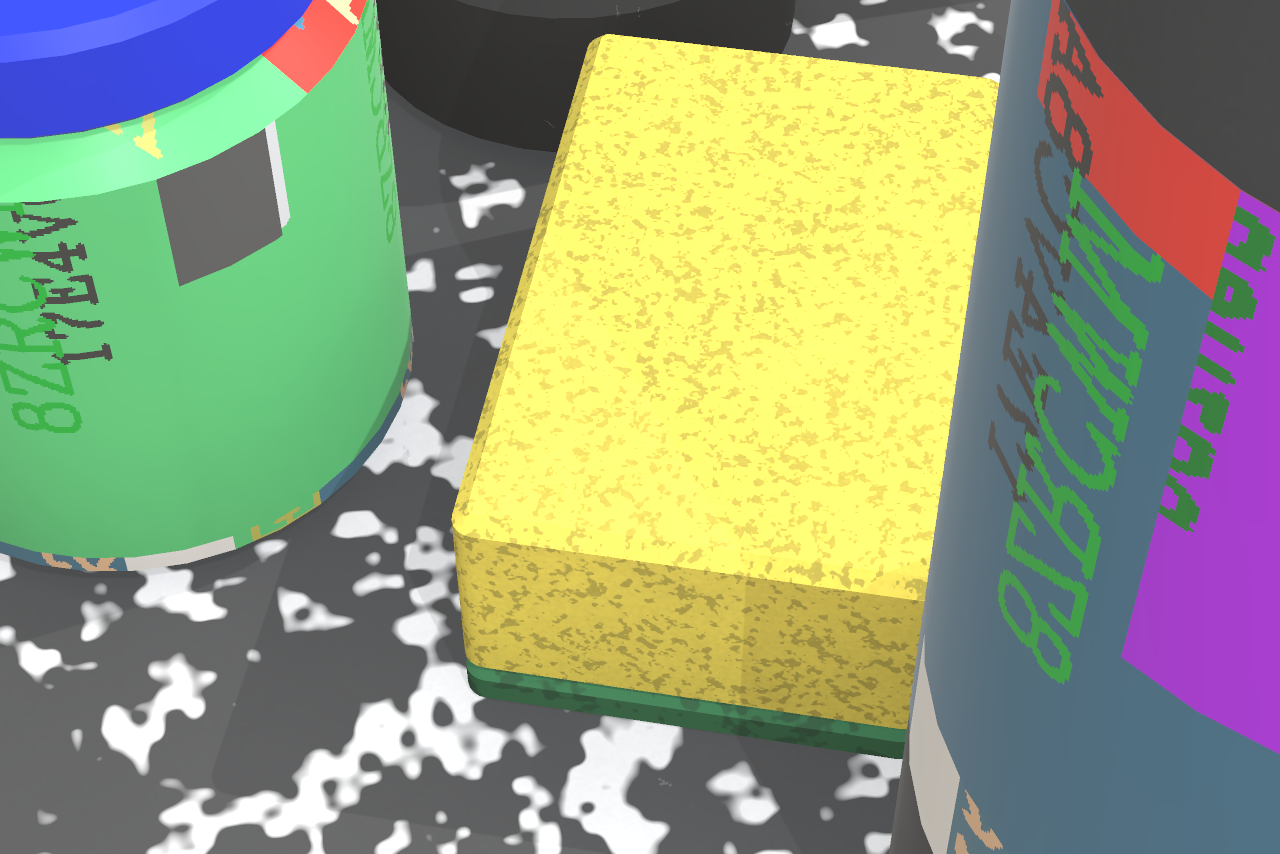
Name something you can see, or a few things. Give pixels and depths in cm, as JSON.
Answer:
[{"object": "sponge", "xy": [727, 396], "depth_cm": 30.6}]

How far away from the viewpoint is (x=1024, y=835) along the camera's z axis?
0.234 metres

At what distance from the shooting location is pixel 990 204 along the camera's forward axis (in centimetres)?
20.4

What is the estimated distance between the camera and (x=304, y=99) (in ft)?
0.939

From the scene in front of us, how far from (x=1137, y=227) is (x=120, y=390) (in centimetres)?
16.2

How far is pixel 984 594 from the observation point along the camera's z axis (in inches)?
8.78

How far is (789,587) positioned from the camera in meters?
0.290

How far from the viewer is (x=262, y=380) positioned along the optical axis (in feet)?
1.017

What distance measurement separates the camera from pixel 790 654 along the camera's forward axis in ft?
0.986

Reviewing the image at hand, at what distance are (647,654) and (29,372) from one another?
0.083 meters

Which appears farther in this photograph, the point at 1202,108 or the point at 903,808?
the point at 903,808

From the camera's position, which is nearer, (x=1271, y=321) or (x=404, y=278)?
(x=1271, y=321)

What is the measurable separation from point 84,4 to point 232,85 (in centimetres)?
2.1

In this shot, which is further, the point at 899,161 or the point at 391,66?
the point at 391,66

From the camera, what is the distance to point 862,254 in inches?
12.65

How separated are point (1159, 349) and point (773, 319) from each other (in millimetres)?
138

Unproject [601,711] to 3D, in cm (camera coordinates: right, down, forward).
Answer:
(-0.5, 3.7, 31.8)

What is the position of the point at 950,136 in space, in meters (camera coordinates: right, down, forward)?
(0.043, -0.040, 0.336)
